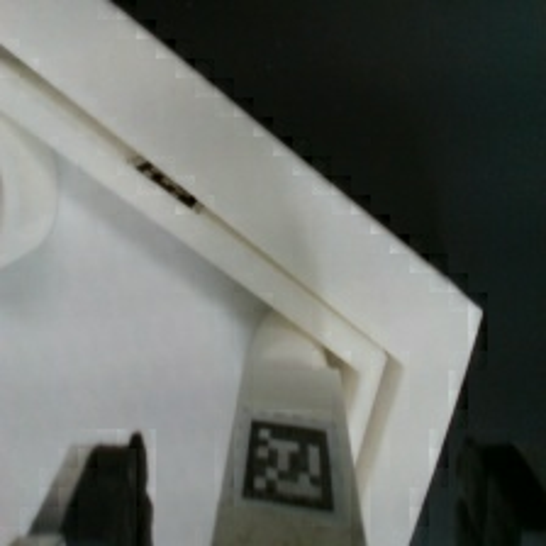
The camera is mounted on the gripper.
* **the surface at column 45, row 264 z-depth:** 15 centimeters.
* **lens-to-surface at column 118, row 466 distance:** 8 centimeters.
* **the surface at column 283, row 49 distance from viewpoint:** 14 centimeters.
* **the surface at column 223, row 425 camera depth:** 16 centimeters.
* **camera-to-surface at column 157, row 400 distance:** 16 centimeters.
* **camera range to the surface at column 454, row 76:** 15 centimeters.
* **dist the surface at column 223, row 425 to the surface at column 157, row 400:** 3 centimeters.
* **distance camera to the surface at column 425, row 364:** 13 centimeters.
